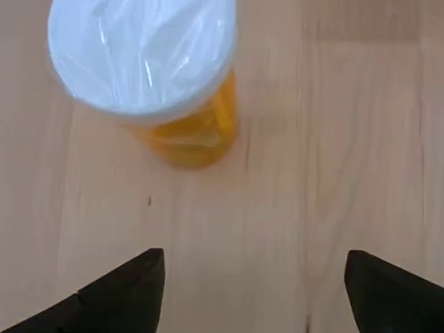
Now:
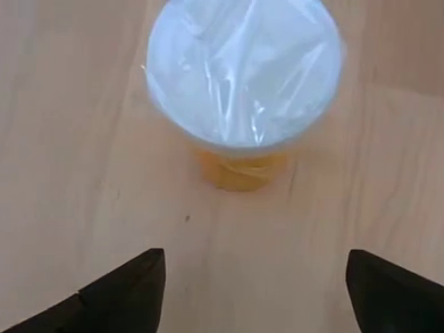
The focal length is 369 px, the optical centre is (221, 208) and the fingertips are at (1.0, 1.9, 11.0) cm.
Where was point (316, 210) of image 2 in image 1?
[273, 178]
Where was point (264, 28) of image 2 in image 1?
out of view
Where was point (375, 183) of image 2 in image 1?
[330, 143]
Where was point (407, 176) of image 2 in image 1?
[362, 132]
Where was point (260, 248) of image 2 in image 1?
[224, 223]
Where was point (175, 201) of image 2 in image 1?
[134, 188]
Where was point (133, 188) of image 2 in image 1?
[94, 182]
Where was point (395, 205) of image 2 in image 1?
[353, 164]
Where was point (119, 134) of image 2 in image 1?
[71, 132]
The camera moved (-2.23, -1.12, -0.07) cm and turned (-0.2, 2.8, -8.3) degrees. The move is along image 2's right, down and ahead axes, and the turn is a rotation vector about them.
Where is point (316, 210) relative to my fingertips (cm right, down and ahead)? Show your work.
Match in image 1: (273, 178)
Lens distortion: small
Without the rotation = (273, 178) rotated by (0.2, -2.8, 8.3) degrees = (259, 183)
Parallax in x = 259 - 316 = -57 px
Pixels from centre = 259 - 221 = 38 px
Depth = (focal length * move right - pixels from centre * move ahead) / parallax = (369 * (-2.23) - 38 * (-0.07)) / (-57) = (-822.87 - (-2.66)) / (-57) = -820.21 / (-57) = 14.4 cm
Right of the camera = (x - centre x) * depth / focal length = (316 - 221) * 14.4 / 369 = 3.7 cm
Down from the camera = (y - centre y) * depth / focal length = (210 - 208) * 14.4 / 369 = 0.1 cm
Offset = (right, down, depth) - fingertips = (3.7, 0.1, 14.4) - (1.0, 1.9, 11.0) = (2.7, -1.8, 3.4) cm
Would closing now pinch that exact spot? no
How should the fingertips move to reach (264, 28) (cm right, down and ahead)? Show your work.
Match in image 1: out of view, so can't triangulate
Depth: about 8.6 cm
Right of the camera = (x - centre x) * depth / focal length = (264 - 221) * 8.6 / 369 = 1.0 cm
Down from the camera = (y - centre y) * depth / focal length = (28 - 208) * 8.6 / 369 = -4.2 cm
Offset = (right, down, depth) - fingertips = (1.0, -4.2, 8.6) - (1.0, 1.9, 11.0) = (0.0, -6.1, -2.4) cm
Would closing now pinch that exact spot? no
